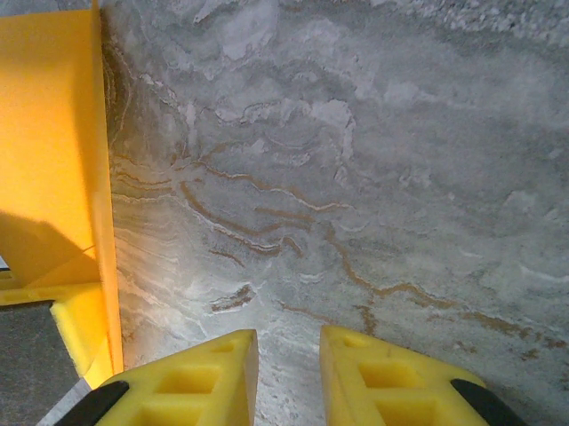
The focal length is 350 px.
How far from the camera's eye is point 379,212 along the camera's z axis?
3.61 inches

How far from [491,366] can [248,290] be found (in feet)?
0.24

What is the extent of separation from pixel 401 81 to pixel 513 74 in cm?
2.4

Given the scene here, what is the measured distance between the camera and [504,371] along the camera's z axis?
0.08m

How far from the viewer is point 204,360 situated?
0.236 ft

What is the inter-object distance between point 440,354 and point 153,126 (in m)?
0.13

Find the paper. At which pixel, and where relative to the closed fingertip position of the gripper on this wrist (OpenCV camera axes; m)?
[53, 133], offset (-0.114, -0.074, 0.074)

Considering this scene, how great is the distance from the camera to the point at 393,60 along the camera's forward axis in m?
0.09

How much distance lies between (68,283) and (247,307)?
98mm

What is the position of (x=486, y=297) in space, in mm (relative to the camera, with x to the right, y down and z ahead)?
(46, 19, 78)

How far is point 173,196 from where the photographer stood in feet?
0.47

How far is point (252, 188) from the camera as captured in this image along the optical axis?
11.6 centimetres

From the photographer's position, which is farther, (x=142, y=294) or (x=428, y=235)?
(x=142, y=294)

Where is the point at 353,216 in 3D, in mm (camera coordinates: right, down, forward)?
(19, 1, 96)

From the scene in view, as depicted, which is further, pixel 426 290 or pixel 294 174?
pixel 294 174

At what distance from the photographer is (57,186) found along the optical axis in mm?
168

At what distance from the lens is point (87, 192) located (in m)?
0.17

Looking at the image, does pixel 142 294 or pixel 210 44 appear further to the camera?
pixel 142 294
